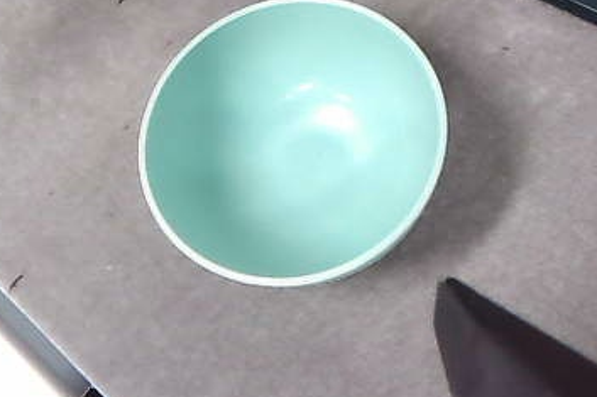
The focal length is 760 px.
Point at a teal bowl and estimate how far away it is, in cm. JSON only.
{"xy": [295, 132], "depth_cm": 34.6}
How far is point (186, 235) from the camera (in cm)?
29.4
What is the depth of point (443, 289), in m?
0.121
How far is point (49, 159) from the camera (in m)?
0.391
